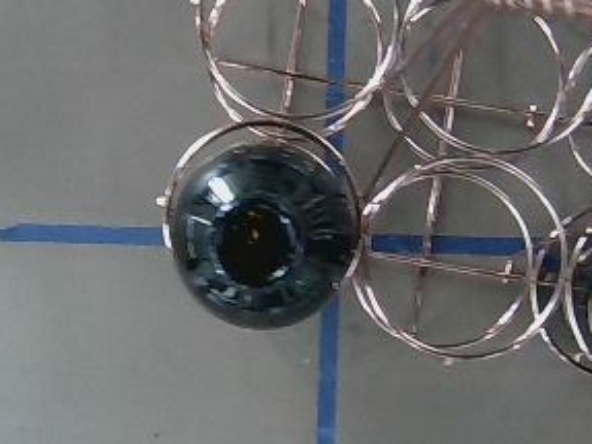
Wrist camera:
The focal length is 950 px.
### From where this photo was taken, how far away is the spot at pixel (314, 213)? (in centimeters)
Roughly 34.6 centimeters

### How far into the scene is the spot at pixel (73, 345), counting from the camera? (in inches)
Roughly 20.3 inches

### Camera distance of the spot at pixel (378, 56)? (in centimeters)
Roughly 52.2 centimeters

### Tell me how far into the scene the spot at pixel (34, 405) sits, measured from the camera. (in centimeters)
Roughly 51.3 centimeters

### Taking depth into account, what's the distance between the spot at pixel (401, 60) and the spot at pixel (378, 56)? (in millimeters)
Roughly 13 millimeters

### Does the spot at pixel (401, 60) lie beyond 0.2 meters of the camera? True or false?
True

